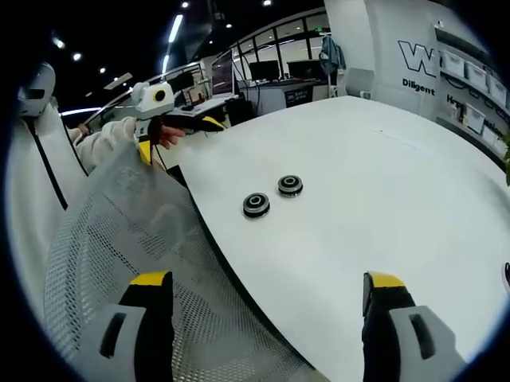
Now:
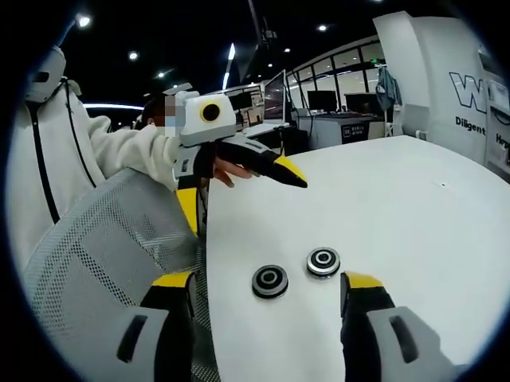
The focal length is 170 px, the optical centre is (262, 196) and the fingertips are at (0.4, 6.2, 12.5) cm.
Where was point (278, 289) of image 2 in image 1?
[263, 207]
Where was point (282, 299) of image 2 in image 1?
[268, 216]
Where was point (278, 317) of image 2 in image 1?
[269, 229]
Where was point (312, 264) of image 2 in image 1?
[282, 186]
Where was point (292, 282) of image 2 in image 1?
[271, 202]
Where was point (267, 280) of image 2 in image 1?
[254, 202]
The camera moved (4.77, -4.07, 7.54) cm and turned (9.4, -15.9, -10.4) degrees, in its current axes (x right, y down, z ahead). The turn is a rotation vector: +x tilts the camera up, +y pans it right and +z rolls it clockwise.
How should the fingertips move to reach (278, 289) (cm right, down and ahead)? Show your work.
Match in image 1: (263, 207)
Lens distortion: too large to triangulate
Depth ≈ 16.7 cm
Right of the camera ≈ 1.8 cm
Down from the camera ≈ 10.4 cm
From the fingertips = (right, down, depth) - fingertips = (1.8, 10.4, 16.7) - (0.4, 6.2, 12.5) = (1.4, 4.2, 4.2) cm
Between the fingers? no
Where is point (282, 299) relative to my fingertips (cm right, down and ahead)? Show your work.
Match in image 1: (268, 216)
Lens distortion: too large to triangulate
Depth ≈ 17.0 cm
Right of the camera ≈ 2.3 cm
Down from the camera ≈ 12.1 cm
From the fingertips = (right, down, depth) - fingertips = (2.3, 12.1, 17.0) - (0.4, 6.2, 12.5) = (1.9, 5.9, 4.5) cm
Between the fingers? no
